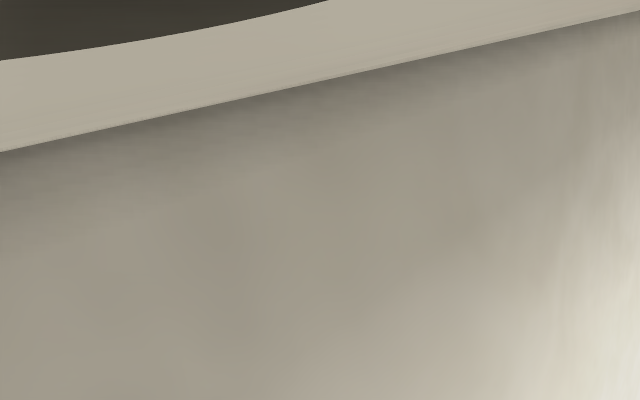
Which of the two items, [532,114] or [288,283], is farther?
[532,114]

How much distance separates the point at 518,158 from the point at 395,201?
0.717ft

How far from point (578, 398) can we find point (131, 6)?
824 millimetres

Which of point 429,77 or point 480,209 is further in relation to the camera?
point 480,209

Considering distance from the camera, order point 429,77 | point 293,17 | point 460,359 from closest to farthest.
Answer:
point 293,17, point 429,77, point 460,359

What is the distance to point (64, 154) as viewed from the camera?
0.172m

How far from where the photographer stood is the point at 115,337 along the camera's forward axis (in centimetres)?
19.0

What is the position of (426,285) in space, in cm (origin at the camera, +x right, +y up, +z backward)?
(9.6, -7.7, -35.2)

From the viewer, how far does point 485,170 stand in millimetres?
404

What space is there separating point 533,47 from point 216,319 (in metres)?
0.453

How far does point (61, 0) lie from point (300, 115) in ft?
0.551

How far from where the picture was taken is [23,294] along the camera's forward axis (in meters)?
0.166

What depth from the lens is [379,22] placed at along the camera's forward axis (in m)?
0.030

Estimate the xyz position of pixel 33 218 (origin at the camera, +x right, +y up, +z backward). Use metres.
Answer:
(-0.122, -0.008, -0.166)

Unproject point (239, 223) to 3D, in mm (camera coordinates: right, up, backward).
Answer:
(-47, -14, -228)

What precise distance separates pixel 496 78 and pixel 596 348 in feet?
1.897

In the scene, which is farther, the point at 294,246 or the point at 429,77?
the point at 429,77

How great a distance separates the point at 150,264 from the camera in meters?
0.198

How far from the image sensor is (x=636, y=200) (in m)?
0.798

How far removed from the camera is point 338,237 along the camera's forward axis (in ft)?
0.916

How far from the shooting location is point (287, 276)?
0.253 meters

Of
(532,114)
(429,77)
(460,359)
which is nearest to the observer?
(429,77)

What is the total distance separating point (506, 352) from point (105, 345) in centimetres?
44.3
